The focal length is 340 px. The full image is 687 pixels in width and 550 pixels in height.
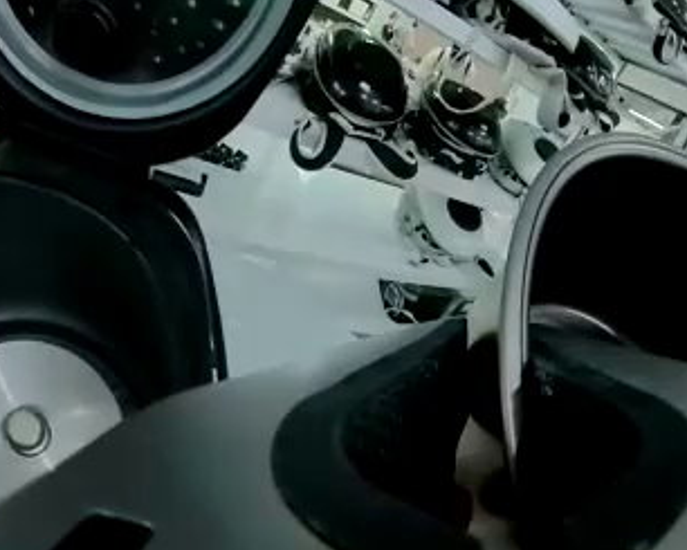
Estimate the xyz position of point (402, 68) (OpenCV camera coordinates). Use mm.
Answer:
(150, -626, 911)

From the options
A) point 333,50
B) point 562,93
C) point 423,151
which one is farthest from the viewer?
point 423,151

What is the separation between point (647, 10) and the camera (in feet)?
1.64

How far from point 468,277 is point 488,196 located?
16.12 inches

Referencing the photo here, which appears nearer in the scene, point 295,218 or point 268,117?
point 268,117

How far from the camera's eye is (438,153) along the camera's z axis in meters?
1.01

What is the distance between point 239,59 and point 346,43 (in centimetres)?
86.3

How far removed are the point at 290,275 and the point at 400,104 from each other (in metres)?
0.62

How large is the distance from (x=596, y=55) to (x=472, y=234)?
2.758 feet

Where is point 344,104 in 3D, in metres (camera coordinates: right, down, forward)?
(-0.019, -0.453, 0.867)

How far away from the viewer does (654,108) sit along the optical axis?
11.053ft

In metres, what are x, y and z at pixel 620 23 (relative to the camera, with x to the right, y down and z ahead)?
(1.067, -0.973, 0.786)

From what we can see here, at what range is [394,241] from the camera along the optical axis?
1.38 meters

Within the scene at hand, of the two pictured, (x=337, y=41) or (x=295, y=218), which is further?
(x=295, y=218)

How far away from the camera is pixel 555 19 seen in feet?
1.86

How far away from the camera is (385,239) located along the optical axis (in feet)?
4.49

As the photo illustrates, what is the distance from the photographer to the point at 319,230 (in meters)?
1.26

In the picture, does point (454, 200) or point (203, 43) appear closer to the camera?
point (203, 43)

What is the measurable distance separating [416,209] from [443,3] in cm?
85.8

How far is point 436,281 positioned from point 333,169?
28.60 inches

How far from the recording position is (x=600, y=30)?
1016 mm

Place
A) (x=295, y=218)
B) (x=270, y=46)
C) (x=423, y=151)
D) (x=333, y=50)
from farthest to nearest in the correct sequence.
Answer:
(x=295, y=218) → (x=423, y=151) → (x=333, y=50) → (x=270, y=46)

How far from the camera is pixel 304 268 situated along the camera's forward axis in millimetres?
1141
